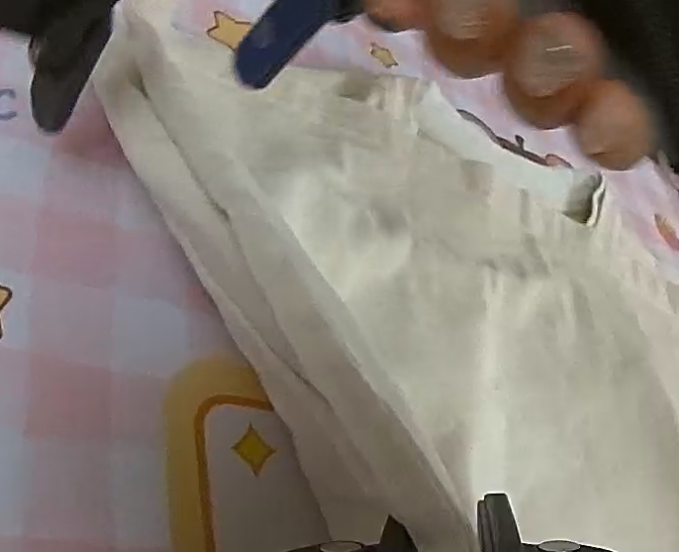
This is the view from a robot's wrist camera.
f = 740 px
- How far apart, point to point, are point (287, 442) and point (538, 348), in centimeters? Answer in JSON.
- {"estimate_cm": 16.0}
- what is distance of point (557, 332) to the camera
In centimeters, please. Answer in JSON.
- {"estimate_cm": 36.5}
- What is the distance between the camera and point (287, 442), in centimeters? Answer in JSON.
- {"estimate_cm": 23.3}
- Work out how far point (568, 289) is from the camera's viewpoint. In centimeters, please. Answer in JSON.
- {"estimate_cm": 39.7}
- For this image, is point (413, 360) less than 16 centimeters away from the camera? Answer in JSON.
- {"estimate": false}
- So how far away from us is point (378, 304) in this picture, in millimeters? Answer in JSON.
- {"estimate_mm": 295}
